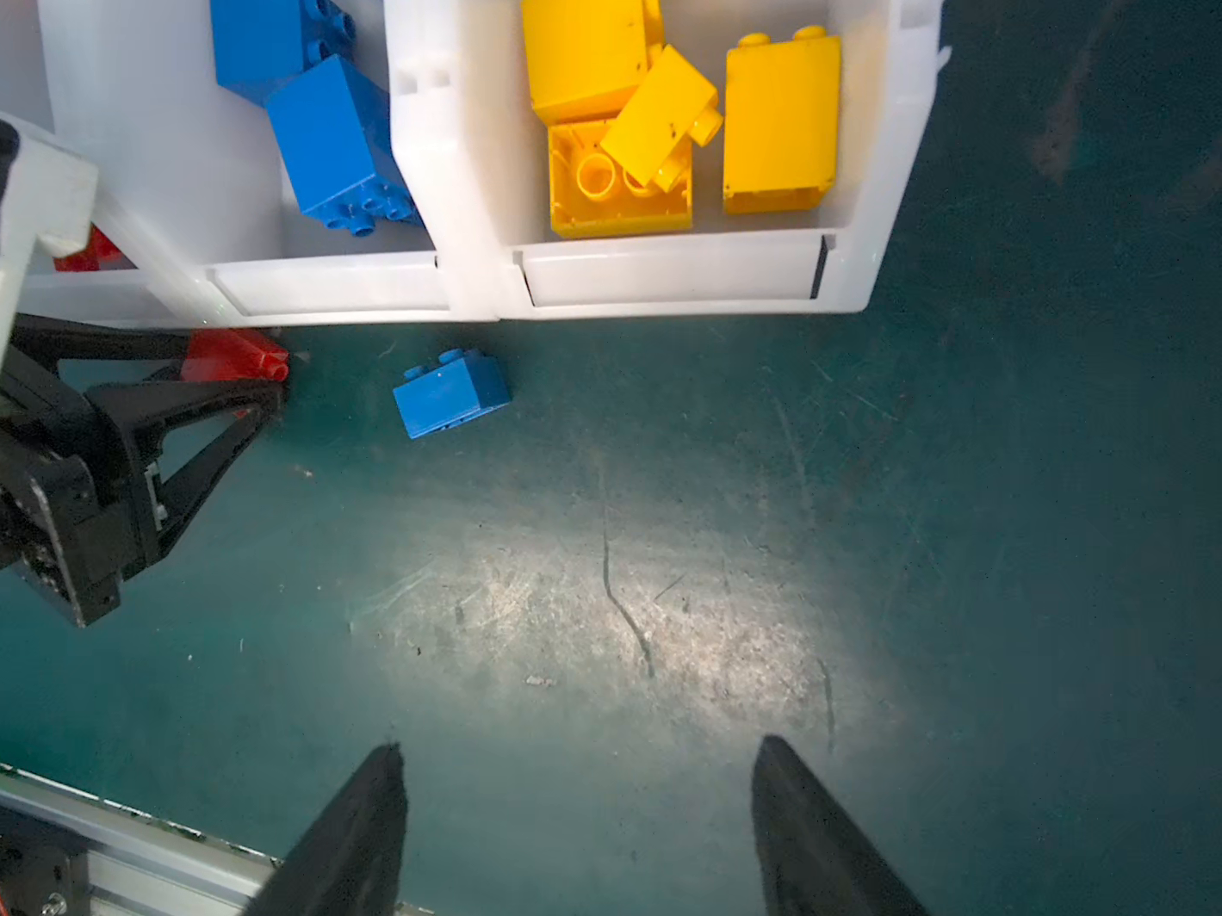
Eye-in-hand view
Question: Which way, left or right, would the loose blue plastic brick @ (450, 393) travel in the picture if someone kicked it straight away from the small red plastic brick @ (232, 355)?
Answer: right

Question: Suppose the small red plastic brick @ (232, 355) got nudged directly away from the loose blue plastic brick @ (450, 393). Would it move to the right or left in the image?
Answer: left

